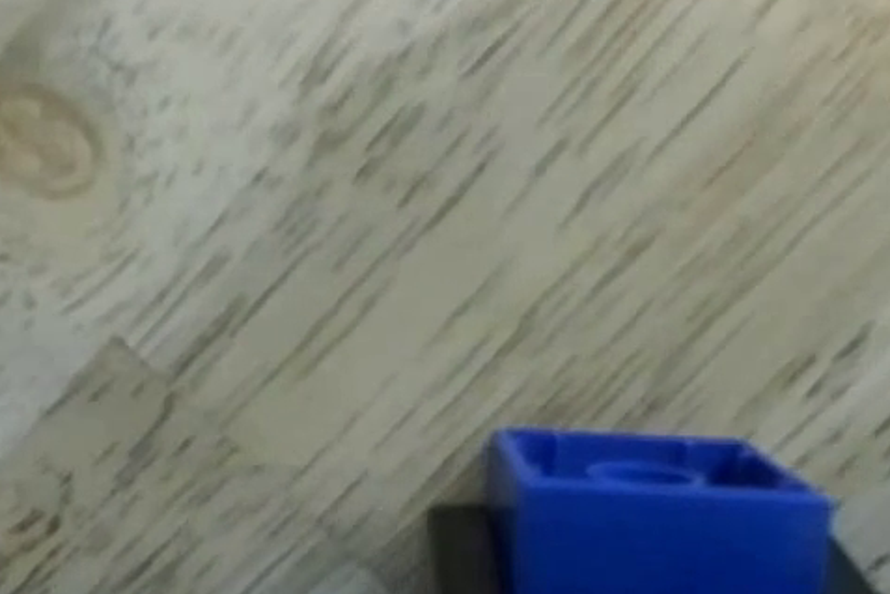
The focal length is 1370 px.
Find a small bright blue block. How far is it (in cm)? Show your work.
Pixel: (667, 570)
Edge pixels: (501, 556), (827, 574)
Size in pixels = √((827 - 501)² + (574 - 556)²) = 326 px
Physical size ≈ 3.3 cm
Depth = focal length × physical size / size in pixels = 1370 × 3.3 / 326 = 13.9 cm
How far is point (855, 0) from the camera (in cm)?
15.8
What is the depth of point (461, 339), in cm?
16.7
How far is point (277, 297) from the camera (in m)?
0.17
